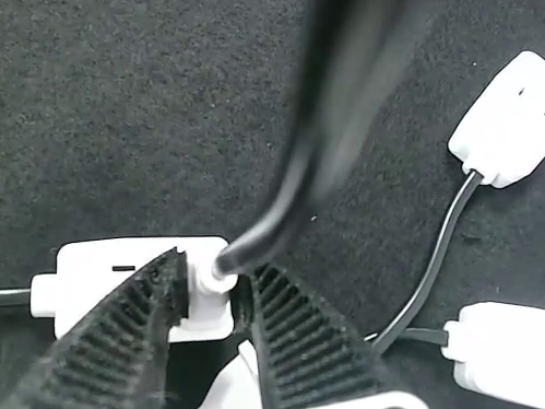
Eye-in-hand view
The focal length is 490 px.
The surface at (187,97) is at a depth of 17.7 cm.
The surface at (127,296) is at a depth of 10.6 cm.
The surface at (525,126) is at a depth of 17.8 cm.
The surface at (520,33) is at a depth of 21.3 cm.
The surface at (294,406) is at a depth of 8.3 cm.
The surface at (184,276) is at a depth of 12.1 cm.
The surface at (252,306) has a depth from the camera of 11.2 cm.
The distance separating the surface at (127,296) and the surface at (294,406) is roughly 4.4 cm.
